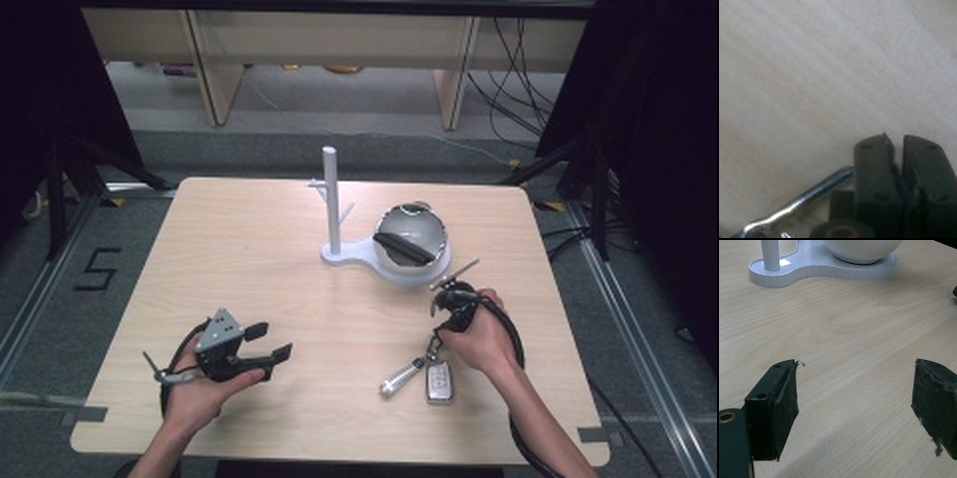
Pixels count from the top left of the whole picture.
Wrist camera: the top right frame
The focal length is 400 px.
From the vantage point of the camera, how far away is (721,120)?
120 millimetres

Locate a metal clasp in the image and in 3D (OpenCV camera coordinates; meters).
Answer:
(801, 198), at (-0.010, 0.022, 0.113)

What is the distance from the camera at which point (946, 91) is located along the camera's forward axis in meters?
0.11

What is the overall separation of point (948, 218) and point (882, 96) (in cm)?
5.3

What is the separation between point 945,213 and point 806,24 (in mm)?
73

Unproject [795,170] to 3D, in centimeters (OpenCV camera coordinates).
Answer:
(-1.2, 1.5, 11.6)

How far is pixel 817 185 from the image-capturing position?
11.2 cm

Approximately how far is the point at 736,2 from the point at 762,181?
0.175ft

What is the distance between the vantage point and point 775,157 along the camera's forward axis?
0.384 feet

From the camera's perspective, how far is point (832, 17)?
0.12 metres

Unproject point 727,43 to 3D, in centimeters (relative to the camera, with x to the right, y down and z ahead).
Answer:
(-3.2, -2.2, 12.1)

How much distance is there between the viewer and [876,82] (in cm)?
11.6

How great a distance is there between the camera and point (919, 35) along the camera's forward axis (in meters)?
0.12

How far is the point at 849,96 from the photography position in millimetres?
116

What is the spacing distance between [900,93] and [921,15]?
23mm
